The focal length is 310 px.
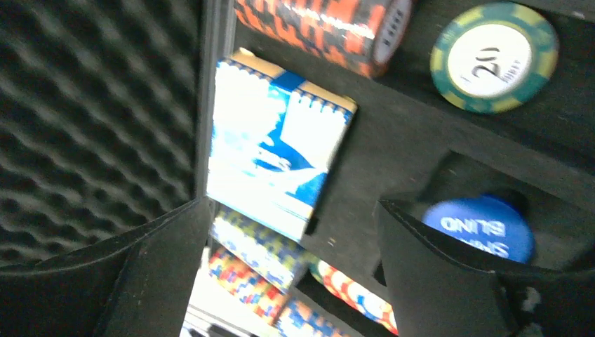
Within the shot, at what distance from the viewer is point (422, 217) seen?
15.9cm

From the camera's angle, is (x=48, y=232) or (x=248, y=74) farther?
(x=48, y=232)

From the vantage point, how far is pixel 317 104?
0.437ft

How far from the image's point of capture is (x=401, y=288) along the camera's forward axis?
0.109m

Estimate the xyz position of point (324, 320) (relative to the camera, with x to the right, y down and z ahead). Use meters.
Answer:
(0.015, 0.108, 0.214)

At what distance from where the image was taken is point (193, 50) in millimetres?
176

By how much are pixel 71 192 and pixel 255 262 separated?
13.6cm

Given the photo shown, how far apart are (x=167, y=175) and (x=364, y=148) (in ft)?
0.507

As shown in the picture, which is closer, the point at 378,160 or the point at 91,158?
the point at 378,160

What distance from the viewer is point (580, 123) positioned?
0.375ft

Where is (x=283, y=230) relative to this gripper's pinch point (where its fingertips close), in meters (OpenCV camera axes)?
(-0.006, 0.020, 0.035)

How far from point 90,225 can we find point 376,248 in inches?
8.37

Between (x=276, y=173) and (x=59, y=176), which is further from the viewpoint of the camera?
(x=59, y=176)

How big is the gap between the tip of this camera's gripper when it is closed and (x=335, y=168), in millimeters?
30

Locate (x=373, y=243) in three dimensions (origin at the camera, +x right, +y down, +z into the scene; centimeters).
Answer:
(3.8, 4.2, 16.5)

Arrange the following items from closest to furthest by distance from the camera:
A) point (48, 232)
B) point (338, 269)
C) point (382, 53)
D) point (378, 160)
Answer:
point (382, 53) < point (378, 160) < point (338, 269) < point (48, 232)

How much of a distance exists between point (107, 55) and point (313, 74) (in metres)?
0.116

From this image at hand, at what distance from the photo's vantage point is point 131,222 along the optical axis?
0.797 feet

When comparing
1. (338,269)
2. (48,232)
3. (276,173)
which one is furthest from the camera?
(48,232)

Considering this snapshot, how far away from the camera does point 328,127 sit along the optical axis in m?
0.136

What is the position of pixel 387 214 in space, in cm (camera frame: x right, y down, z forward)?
(3.5, 2.0, 12.7)

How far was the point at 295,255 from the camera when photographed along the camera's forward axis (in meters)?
0.194

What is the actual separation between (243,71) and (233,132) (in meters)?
0.034

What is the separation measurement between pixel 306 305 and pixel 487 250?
0.127 m

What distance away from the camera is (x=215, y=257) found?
0.797 feet

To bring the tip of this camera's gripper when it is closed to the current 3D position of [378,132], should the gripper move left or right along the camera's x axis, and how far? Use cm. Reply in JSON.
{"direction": "right", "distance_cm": 3.9}

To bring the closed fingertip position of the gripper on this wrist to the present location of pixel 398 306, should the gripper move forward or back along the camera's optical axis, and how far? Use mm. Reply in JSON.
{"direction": "back", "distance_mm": 36}
